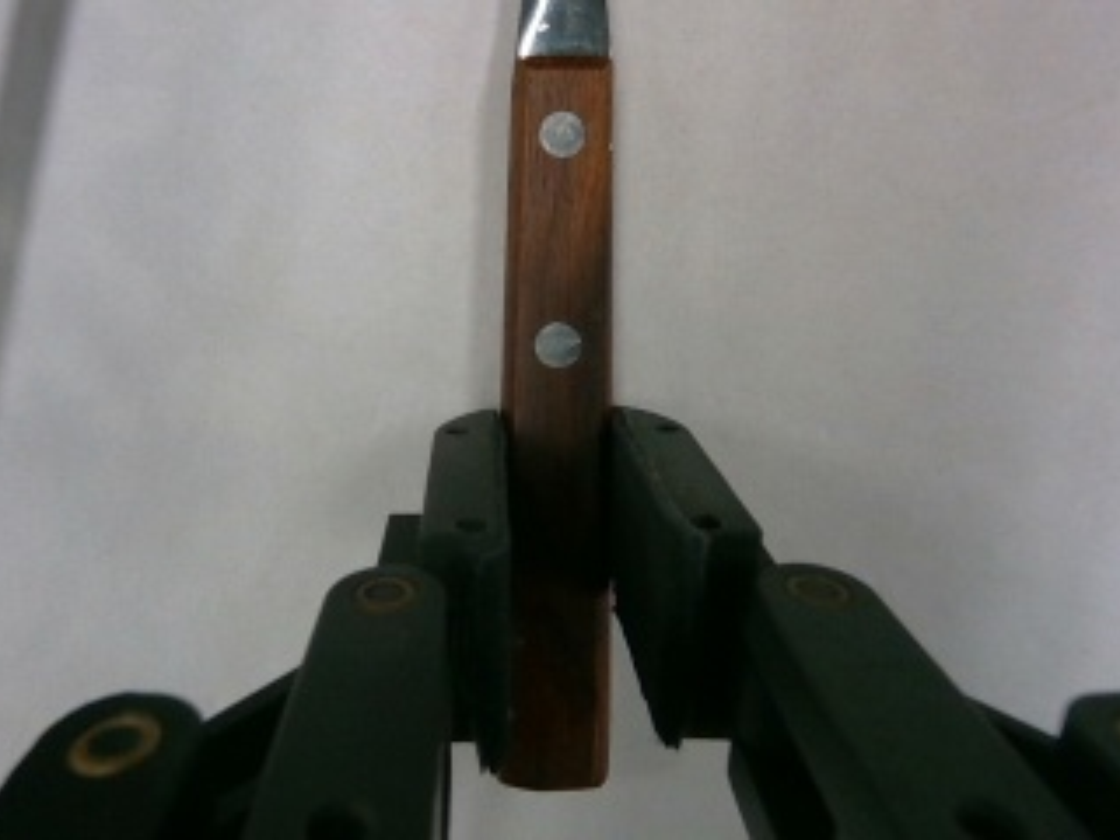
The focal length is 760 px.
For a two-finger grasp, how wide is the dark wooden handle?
1.1 centimeters
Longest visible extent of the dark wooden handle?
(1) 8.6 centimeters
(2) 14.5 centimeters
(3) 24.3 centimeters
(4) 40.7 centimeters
(1) 8.6 centimeters
